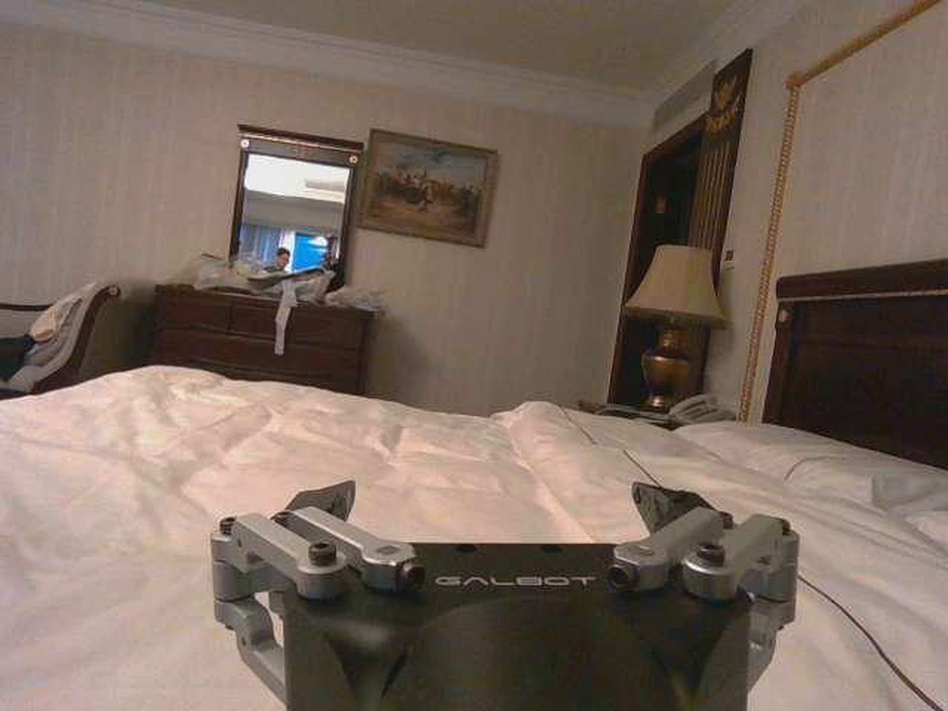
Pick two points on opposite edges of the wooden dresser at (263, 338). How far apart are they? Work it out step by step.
Actual size ≈ 114.3 cm
Edges: (156, 324), (365, 353)
Apparent size = √((365 − 156)² + (353 − 324)²) = 211 px
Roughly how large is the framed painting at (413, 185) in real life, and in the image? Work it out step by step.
Actual size ≈ 82.1 cm
Edges: (364, 177), (491, 199)
Apparent size = √((491 − 364)² + (199 − 177)²) = 129 px
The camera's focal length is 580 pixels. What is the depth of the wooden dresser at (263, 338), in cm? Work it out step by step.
Distance = focal length × actual size / apparent size = 580 × 114.3 / 211 = 314.2 cm
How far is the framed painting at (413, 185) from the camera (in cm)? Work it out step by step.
Distance = focal length × actual size / apparent size = 580 × 82.1 / 129 = 369.1 cm
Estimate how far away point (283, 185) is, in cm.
358.6
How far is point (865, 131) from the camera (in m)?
1.859
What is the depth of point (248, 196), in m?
3.567
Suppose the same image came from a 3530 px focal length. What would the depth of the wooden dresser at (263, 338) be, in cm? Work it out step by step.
Distance = focal length × actual size / apparent size = 3530 × 114.3 / 211 = 1912.2 cm
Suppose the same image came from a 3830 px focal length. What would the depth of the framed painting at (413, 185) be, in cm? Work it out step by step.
Distance = focal length × actual size / apparent size = 3830 × 82.1 / 129 = 2437.5 cm
